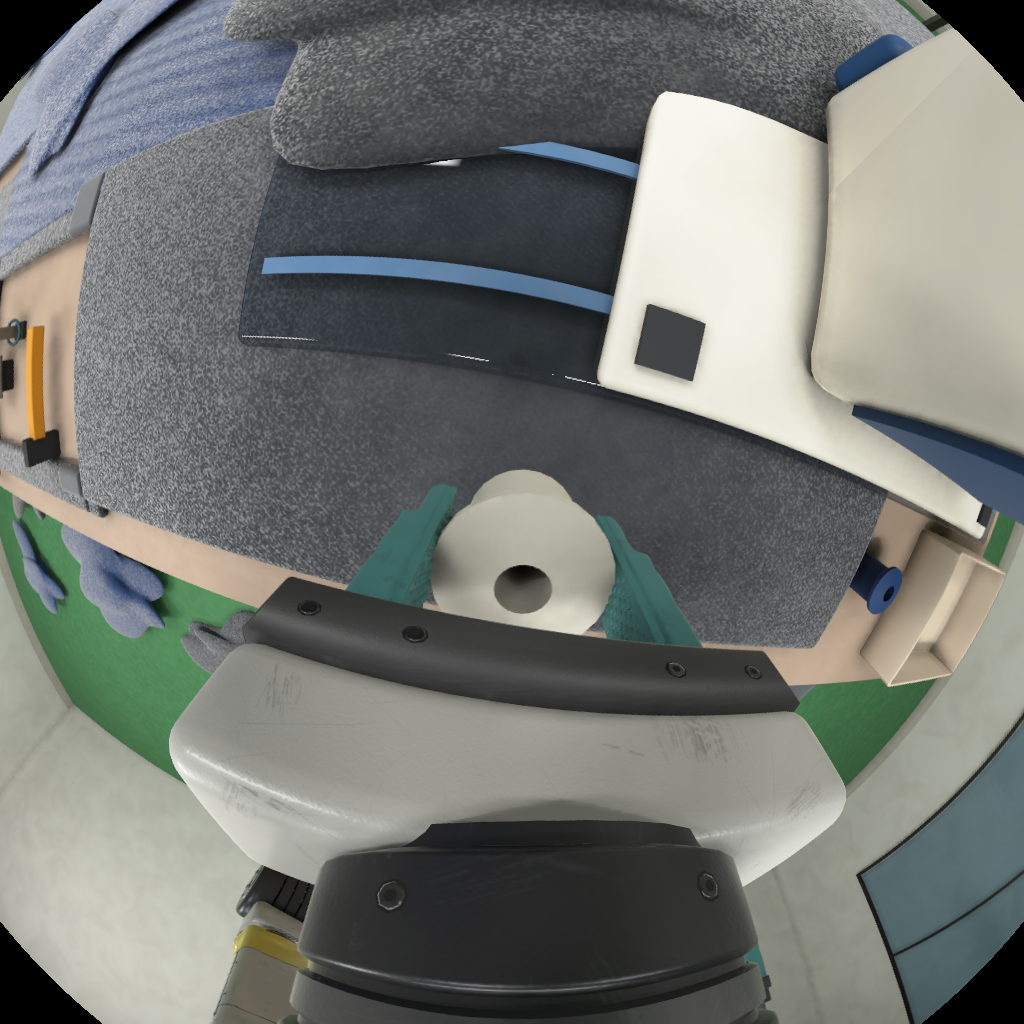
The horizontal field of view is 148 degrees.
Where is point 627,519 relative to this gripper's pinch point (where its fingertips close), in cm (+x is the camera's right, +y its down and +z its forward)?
(10.8, 0.2, 18.8)

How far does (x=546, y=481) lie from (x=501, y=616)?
0.206 feet

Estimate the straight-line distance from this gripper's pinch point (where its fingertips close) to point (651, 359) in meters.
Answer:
0.186

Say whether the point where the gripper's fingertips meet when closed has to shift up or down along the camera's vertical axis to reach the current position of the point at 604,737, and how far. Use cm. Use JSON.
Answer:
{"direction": "down", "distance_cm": 2.8}

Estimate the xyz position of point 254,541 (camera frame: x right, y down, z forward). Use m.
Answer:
(-0.299, 0.034, 0.391)

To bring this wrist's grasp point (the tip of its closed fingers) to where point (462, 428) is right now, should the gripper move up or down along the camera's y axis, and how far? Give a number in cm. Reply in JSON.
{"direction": "up", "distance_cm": 8.0}

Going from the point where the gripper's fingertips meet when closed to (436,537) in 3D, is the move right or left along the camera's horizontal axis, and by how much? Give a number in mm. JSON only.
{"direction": "left", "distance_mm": 31}

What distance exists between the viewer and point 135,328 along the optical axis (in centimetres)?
29.2

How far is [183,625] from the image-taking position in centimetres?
150.1

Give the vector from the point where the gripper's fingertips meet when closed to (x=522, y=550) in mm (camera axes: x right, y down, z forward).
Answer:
(-1, 7, -57)

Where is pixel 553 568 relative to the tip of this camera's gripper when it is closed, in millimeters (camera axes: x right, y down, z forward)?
(9, 13, -56)

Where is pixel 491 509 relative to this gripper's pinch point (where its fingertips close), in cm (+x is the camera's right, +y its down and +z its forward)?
(-1.1, -0.7, -5.9)

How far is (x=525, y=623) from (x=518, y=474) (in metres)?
0.066

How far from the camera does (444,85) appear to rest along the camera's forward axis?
0.624ft

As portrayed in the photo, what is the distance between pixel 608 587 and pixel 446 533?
6.0cm

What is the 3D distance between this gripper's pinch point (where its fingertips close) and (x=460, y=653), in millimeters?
123

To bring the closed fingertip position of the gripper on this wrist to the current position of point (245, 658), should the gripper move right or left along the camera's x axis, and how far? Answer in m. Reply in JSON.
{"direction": "left", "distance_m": 0.046}

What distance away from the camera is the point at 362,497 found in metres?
0.370

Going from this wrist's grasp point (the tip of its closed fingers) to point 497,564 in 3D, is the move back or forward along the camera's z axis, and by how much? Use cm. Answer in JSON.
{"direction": "back", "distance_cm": 5.6}

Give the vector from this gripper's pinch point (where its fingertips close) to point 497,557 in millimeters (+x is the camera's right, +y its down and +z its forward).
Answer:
(-9, 9, -56)
